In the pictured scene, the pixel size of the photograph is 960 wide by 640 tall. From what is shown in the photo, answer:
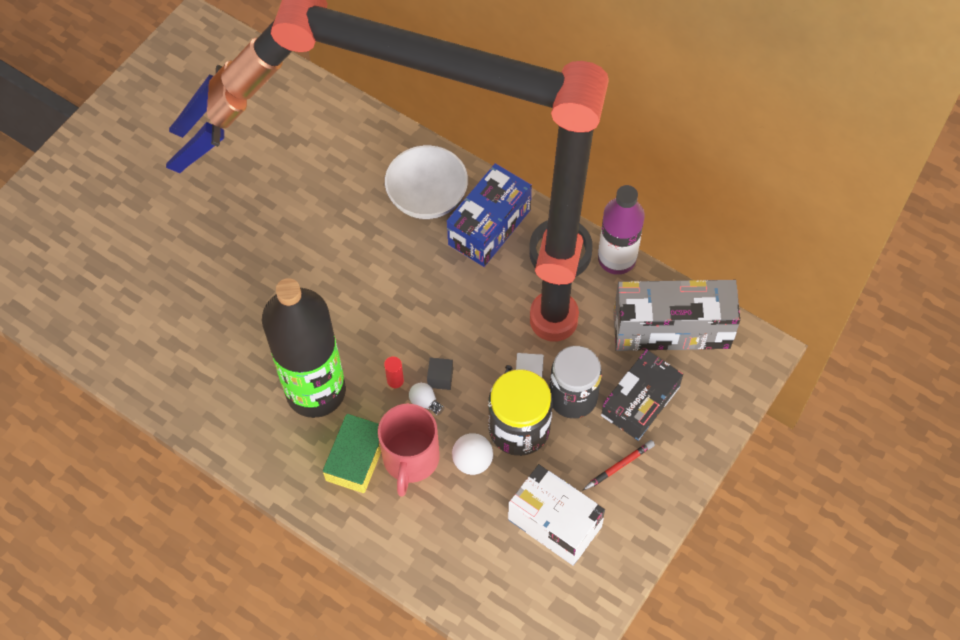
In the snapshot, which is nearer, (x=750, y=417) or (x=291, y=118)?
(x=750, y=417)

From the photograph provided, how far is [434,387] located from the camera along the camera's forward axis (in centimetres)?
205.9

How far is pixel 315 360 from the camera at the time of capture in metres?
1.884

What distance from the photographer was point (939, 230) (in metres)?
3.124

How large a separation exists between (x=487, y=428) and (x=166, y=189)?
63.9 cm

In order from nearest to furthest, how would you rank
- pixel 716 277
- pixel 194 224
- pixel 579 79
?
1. pixel 579 79
2. pixel 194 224
3. pixel 716 277

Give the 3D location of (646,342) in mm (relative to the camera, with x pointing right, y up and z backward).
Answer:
(240, -32, -2062)

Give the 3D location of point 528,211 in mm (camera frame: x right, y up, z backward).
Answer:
(74, 166, -2188)

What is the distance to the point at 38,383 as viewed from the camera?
9.767 ft

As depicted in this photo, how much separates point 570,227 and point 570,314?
0.273 metres

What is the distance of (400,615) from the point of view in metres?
2.751

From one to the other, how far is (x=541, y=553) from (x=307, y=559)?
96.3cm

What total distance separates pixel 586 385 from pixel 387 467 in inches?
11.83

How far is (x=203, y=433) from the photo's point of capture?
6.673 ft

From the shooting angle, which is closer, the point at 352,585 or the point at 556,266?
the point at 556,266

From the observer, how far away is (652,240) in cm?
265.5

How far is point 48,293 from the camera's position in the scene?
84.15 inches
